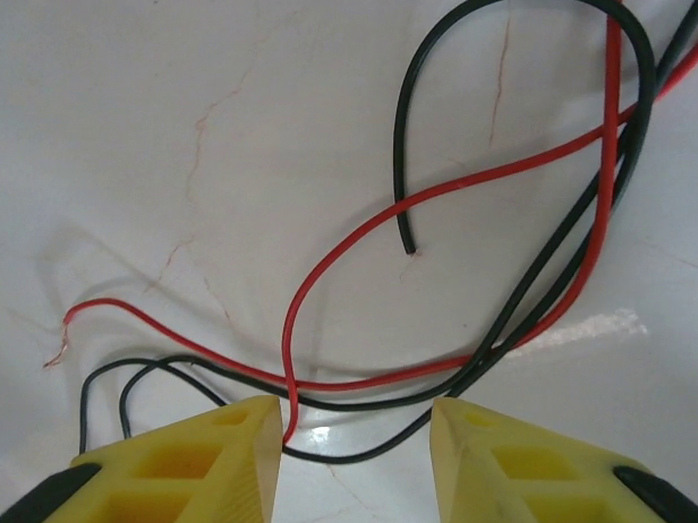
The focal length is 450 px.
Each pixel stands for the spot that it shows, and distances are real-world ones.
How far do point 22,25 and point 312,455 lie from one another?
0.703 feet

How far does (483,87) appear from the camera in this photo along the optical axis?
0.405 feet

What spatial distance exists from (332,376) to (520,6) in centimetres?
13.7

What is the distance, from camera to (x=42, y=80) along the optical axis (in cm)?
18.4

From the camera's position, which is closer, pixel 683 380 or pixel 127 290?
pixel 683 380

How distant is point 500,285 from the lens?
13.9 cm

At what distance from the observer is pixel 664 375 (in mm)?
129

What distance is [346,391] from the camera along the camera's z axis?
0.572 ft

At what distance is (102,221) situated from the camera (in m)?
0.196

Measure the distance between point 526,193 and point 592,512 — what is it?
8.9cm

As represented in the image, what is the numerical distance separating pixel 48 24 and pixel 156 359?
0.148 meters

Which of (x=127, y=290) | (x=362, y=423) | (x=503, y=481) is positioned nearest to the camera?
(x=503, y=481)

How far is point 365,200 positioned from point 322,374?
0.238 ft

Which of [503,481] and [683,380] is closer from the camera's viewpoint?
[503,481]

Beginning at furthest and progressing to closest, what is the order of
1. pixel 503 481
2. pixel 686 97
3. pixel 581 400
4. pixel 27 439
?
pixel 27 439 > pixel 581 400 > pixel 686 97 > pixel 503 481

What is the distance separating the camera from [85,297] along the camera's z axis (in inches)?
8.52

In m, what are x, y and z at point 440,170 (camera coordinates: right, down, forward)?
(0.028, -0.028, 0.135)

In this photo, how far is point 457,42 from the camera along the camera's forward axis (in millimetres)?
122

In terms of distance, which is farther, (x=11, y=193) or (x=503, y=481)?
(x=11, y=193)

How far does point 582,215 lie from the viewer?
0.407 feet

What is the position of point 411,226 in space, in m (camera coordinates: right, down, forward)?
(0.020, -0.011, 0.144)

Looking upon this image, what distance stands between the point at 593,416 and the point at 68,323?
0.240m

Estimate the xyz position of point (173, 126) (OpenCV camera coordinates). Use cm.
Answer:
(-6.6, -5.1, 16.6)
